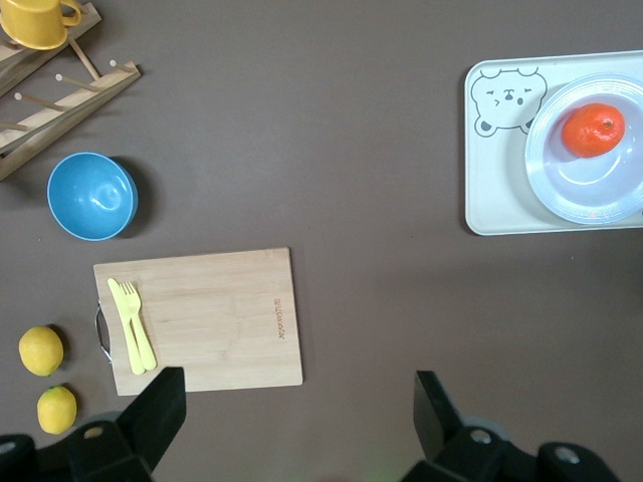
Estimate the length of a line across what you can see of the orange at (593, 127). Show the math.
True span ≈ 7.5 cm
Edges: (593, 103), (593, 156)
Span in pixels = 156 − 103 = 53 px
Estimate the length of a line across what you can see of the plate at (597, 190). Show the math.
True span ≈ 22.3 cm
Edges: (583, 77), (583, 223)
Span in pixels = 223 − 77 = 146 px
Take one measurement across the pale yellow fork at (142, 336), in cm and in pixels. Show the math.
True span ≈ 15.4 cm
Edges: (127, 282), (152, 368)
Span in pixels = √((152 − 127)² + (368 − 282)²) = 90 px
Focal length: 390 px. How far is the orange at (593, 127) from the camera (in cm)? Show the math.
Depth = focal length × true span / span in pixels = 390 × 7.5 / 53 = 55.2 cm
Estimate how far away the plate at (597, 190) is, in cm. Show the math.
Depth = focal length × true span / span in pixels = 390 × 22.3 / 146 = 59.6 cm
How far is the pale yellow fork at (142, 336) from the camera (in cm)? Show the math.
Depth = focal length × true span / span in pixels = 390 × 15.4 / 90 = 66.7 cm
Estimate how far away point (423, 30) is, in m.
0.589
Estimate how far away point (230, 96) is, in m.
0.613
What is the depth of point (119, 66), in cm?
58.8
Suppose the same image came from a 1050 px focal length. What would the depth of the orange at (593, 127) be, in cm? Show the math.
Depth = focal length × true span / span in pixels = 1050 × 7.5 / 53 = 148.6 cm
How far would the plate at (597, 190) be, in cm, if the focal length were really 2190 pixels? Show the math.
Depth = focal length × true span / span in pixels = 2190 × 22.3 / 146 = 334.5 cm
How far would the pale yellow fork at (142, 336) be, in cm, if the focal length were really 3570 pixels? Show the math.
Depth = focal length × true span / span in pixels = 3570 × 15.4 / 90 = 610.9 cm
